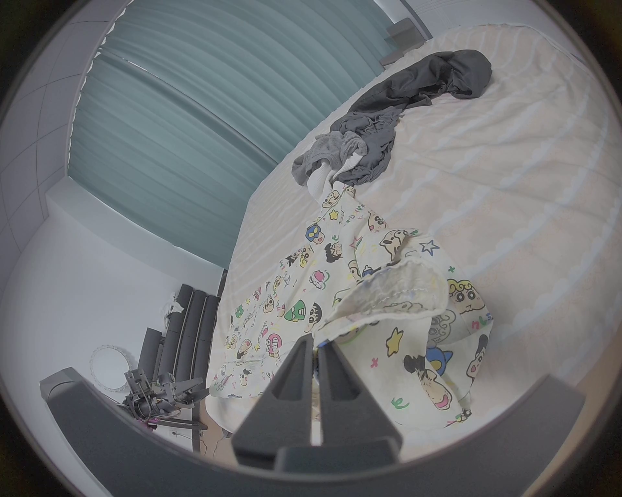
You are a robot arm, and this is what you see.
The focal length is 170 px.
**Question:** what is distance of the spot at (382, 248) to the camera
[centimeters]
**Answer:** 21.4cm

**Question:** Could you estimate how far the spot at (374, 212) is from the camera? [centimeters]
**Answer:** 27.4cm

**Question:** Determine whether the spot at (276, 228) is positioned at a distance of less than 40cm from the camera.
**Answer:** no

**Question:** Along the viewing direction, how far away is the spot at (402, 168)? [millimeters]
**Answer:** 270mm

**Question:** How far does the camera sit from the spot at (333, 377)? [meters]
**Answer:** 0.057m

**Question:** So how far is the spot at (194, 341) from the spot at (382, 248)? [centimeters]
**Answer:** 208.1cm

